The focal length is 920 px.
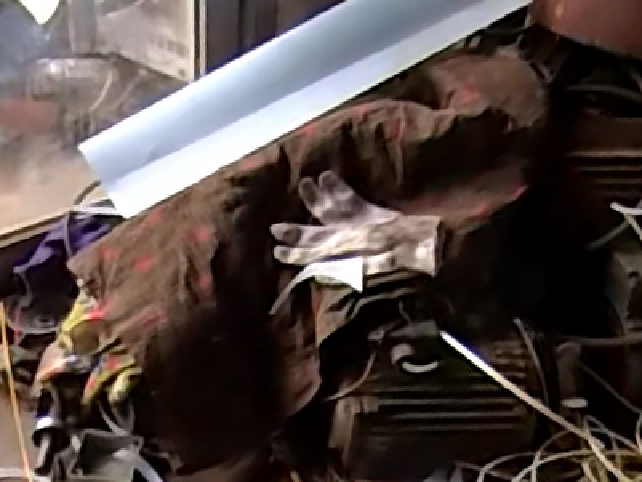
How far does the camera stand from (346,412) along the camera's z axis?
1039 mm

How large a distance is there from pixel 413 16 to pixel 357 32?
8.3 cm

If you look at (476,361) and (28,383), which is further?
(28,383)

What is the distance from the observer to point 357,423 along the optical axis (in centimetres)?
104.1

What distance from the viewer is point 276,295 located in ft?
3.41

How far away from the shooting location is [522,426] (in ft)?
3.43

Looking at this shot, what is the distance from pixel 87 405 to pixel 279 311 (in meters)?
0.26

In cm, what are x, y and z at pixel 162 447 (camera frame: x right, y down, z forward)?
(-18.7, 24.5, 109.8)

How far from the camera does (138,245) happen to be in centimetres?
103.3

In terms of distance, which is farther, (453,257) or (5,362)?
(5,362)

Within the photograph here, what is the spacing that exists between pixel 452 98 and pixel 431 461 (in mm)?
439

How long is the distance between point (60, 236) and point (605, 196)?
0.73m

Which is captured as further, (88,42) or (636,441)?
(88,42)

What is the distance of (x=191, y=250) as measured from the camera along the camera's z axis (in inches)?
40.17

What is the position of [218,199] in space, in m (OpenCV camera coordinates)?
(-0.117, -0.048, 1.057)

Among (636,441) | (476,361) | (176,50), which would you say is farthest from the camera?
(176,50)

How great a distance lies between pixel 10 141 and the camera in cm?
122.4

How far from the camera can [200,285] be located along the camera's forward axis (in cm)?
101.1

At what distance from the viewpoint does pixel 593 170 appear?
1.12 m

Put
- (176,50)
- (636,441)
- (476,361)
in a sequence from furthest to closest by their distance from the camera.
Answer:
(176,50)
(636,441)
(476,361)

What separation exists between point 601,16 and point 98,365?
2.480ft

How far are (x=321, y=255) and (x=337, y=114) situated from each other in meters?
0.17

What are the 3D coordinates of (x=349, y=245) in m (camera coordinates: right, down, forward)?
(0.033, 0.005, 1.054)
